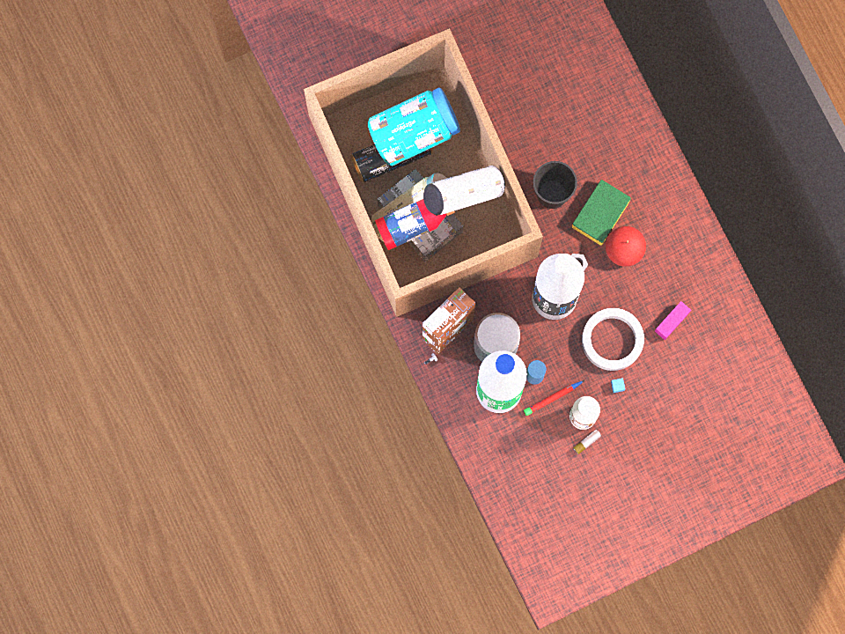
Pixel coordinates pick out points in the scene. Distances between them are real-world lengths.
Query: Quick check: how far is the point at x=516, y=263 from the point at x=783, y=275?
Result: Roughly 0.75 meters in a straight line.
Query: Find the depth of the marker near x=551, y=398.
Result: The marker near x=551, y=398 sits about 3.97 meters away.
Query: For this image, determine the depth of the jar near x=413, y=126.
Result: 3.90 meters or so.
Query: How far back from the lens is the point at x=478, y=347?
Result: It's about 3.90 meters away.
